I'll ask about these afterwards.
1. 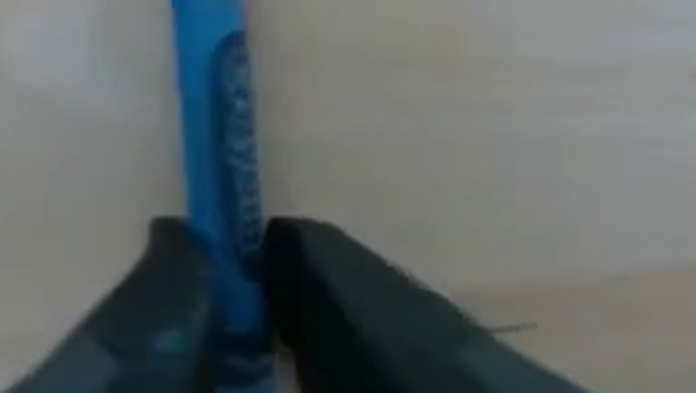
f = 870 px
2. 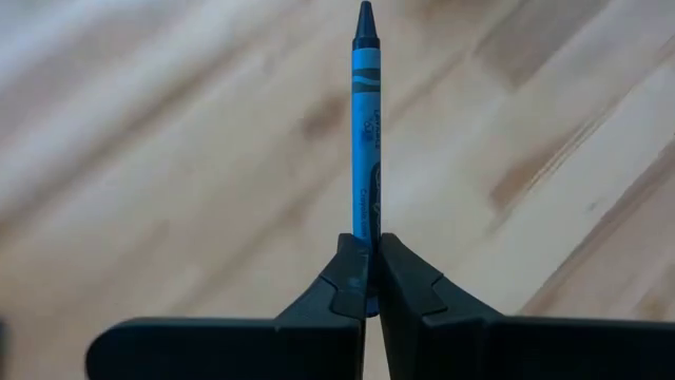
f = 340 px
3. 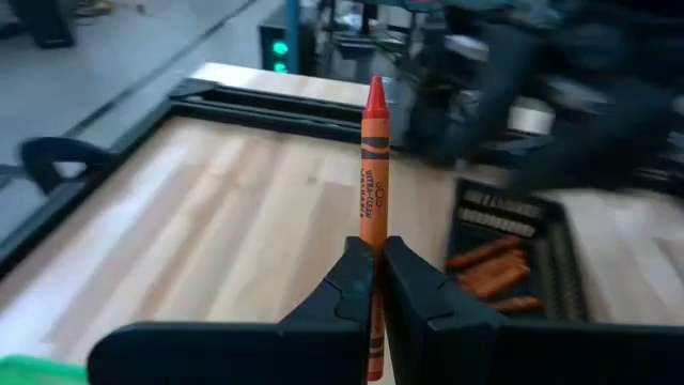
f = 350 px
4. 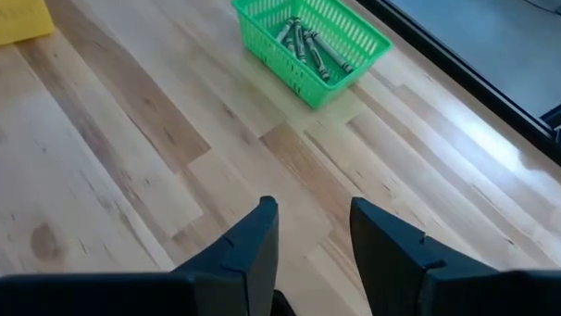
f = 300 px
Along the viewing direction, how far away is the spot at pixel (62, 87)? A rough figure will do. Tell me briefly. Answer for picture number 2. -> I'd estimate 8 inches.
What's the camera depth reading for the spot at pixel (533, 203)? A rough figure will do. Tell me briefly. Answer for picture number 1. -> It's roughly 4 inches from the lens.
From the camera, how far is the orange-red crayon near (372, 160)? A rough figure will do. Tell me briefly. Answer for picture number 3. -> The orange-red crayon near (372, 160) sits about 4 inches away.
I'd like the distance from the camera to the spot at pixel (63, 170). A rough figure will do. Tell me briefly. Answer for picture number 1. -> The spot at pixel (63, 170) sits about 4 inches away.
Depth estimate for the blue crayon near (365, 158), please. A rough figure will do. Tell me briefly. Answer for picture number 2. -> Roughly 4 inches.
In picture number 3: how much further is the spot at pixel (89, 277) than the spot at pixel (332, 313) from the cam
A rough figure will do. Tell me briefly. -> Something like 10 inches.
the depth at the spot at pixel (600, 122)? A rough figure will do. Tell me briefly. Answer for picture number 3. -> I'd estimate 6 inches.
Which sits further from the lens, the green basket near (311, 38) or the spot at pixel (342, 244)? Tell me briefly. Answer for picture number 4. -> The green basket near (311, 38), it's more distant.
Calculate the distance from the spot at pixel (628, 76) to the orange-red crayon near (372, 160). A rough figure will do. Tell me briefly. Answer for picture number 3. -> About 6 inches apart.
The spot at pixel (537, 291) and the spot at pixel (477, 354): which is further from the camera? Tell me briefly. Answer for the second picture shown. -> I think the spot at pixel (537, 291).
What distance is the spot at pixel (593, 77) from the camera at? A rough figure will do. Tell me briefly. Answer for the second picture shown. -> That's 9 inches.
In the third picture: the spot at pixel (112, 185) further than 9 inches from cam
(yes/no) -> Yes
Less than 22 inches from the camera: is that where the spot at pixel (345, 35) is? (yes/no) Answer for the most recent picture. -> Yes
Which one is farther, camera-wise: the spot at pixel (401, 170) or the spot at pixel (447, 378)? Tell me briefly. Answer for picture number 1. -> It would be the spot at pixel (401, 170).
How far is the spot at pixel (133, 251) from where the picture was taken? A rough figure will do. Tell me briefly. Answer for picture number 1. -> Estimated at 4 inches.
